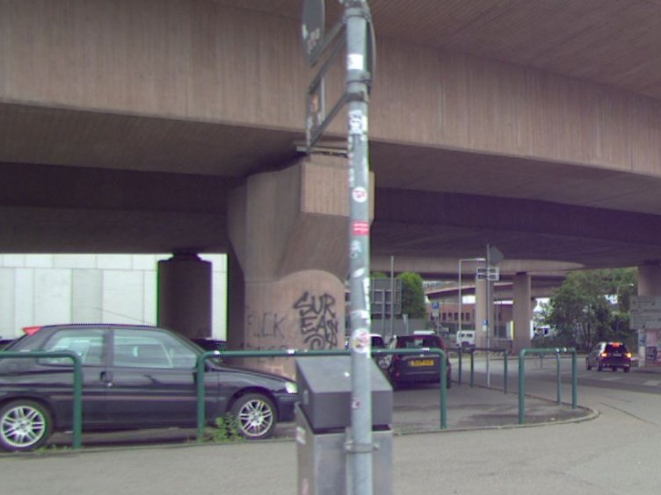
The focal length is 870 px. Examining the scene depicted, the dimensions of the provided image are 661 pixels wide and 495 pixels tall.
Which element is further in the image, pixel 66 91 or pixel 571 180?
pixel 571 180

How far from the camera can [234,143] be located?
17379 mm

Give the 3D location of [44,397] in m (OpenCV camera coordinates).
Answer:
(-3.02, 1.59, 10.31)

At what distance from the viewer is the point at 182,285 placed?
113 feet

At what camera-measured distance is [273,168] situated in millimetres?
17595

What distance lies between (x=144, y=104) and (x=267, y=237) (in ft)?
11.4

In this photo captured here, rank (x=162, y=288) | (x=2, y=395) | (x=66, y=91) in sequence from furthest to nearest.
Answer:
(x=162, y=288)
(x=66, y=91)
(x=2, y=395)

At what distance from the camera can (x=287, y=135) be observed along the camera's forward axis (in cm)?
1687

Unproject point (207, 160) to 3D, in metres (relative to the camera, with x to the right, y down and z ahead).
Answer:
(-2.34, -1.66, 18.54)

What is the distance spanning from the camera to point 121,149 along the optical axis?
17662mm

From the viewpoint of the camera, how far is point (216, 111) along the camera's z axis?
15.8 m

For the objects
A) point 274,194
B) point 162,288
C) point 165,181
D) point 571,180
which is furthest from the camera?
point 162,288

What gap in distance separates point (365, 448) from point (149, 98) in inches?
325

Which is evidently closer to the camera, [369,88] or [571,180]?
[369,88]

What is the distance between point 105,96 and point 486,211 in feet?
67.8

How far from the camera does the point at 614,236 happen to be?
40179 millimetres

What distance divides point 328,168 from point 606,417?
6.98 meters

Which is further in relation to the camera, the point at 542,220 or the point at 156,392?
the point at 542,220

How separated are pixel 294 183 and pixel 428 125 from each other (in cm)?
304

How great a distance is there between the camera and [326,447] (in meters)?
9.23

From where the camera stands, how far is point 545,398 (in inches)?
680

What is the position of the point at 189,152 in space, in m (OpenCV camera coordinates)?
(-2.59, -1.75, 17.99)

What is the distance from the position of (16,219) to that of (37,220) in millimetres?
539
